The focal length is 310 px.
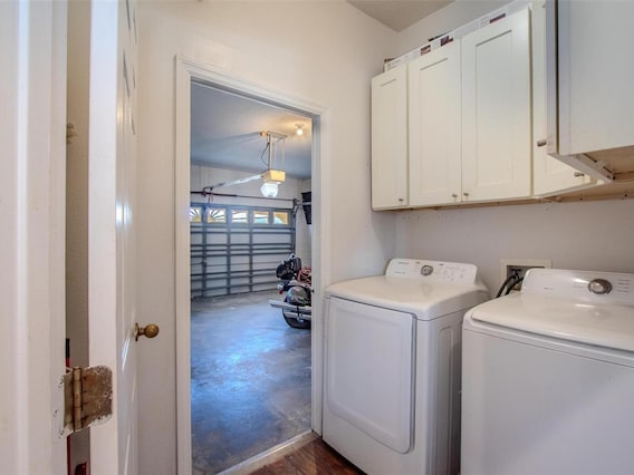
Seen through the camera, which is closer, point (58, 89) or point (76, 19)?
point (58, 89)

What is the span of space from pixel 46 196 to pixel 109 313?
0.19 metres

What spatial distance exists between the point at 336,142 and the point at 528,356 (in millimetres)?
1567

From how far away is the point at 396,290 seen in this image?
5.65 ft

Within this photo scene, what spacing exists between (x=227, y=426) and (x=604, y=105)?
2545 millimetres

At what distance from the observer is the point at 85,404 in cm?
49

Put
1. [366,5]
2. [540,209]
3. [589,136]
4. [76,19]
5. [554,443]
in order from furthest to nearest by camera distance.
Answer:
[366,5]
[540,209]
[554,443]
[589,136]
[76,19]

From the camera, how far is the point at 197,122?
382 centimetres

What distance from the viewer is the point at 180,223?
1.46m

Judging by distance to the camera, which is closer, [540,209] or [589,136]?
[589,136]

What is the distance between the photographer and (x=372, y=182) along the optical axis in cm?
224

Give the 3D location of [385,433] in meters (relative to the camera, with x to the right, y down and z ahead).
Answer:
(0.34, 0.96, 1.51)

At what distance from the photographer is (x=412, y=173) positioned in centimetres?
199

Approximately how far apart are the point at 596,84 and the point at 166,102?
1543 mm

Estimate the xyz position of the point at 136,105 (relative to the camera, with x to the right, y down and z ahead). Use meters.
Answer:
(-0.73, -0.54, 1.30)

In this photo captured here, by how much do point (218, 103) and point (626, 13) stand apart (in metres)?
3.22

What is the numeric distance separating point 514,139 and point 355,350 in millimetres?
1363

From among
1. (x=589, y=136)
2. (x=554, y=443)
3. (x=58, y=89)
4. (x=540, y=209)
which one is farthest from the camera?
(x=540, y=209)

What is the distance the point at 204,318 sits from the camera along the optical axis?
5.13 meters

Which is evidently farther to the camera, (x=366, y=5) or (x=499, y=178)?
(x=366, y=5)

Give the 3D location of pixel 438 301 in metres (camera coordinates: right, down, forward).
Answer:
(0.57, 0.30, 1.44)

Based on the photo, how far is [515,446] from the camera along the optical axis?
1.11 meters

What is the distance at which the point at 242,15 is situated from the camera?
64.9 inches
